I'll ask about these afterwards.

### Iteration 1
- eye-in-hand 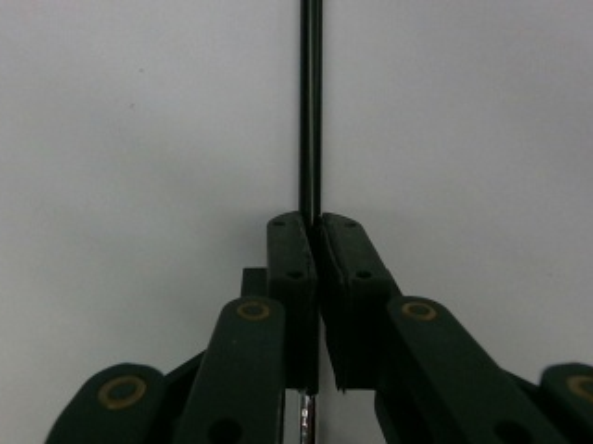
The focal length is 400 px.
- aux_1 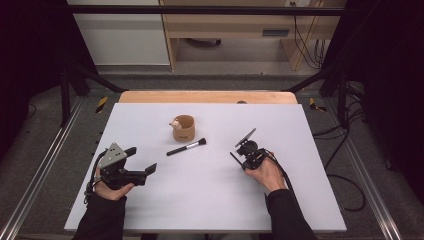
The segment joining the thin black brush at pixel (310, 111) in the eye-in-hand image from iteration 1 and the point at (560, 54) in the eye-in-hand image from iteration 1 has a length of 6.9cm.
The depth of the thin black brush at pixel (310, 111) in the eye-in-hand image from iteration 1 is 10.8cm.

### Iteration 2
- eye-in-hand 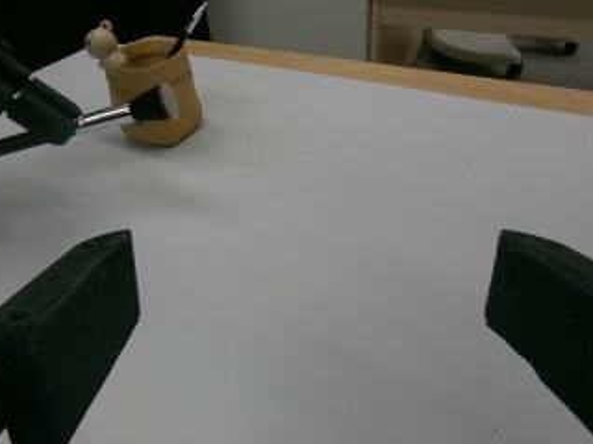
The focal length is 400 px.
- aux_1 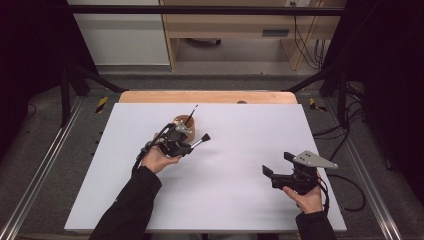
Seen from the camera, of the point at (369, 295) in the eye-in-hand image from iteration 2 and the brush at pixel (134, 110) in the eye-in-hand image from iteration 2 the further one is the brush at pixel (134, 110) in the eye-in-hand image from iteration 2.
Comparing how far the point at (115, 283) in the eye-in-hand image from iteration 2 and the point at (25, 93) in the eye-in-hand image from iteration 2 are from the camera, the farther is the point at (25, 93) in the eye-in-hand image from iteration 2.
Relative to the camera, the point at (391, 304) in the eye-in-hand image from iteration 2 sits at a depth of 23.1cm.
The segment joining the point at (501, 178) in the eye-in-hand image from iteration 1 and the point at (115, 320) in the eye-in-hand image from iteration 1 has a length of 11.3cm.
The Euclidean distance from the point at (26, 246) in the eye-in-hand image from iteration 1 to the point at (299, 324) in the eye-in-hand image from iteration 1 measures 8.3cm.
